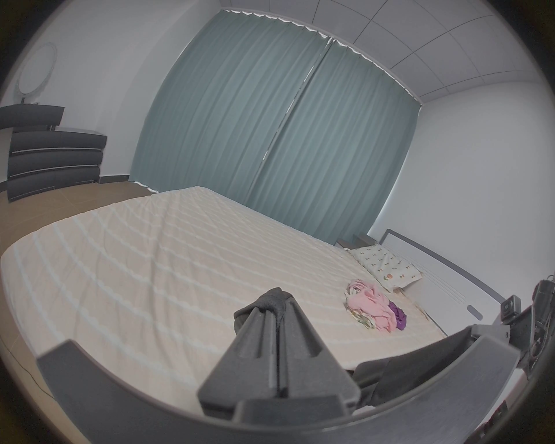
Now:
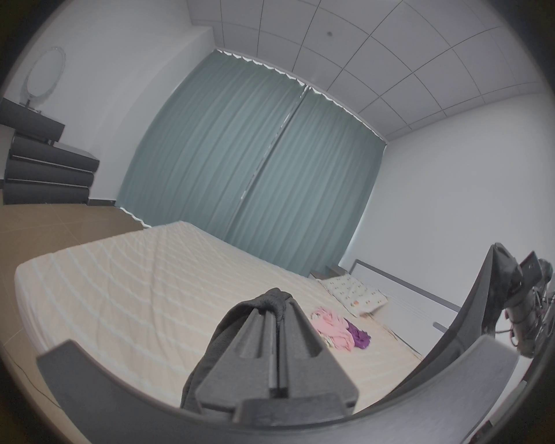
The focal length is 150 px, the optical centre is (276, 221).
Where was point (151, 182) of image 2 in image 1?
[164, 151]
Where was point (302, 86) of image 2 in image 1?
[324, 38]
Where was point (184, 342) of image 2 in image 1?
[196, 337]
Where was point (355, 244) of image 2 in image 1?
[386, 213]
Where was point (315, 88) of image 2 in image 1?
[340, 40]
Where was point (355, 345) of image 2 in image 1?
[396, 326]
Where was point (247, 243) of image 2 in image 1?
[270, 208]
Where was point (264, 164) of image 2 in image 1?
[287, 121]
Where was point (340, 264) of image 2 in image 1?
[369, 234]
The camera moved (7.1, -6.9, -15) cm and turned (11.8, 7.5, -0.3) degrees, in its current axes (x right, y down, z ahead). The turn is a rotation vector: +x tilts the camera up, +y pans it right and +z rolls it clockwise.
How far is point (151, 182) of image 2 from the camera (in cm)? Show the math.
In image 1: (164, 151)
Lens distortion: too large to triangulate
Estimated depth: about 159.2 cm
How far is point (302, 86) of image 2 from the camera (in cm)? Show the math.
In image 1: (324, 38)
Lens distortion: too large to triangulate
Estimated depth: about 176.6 cm
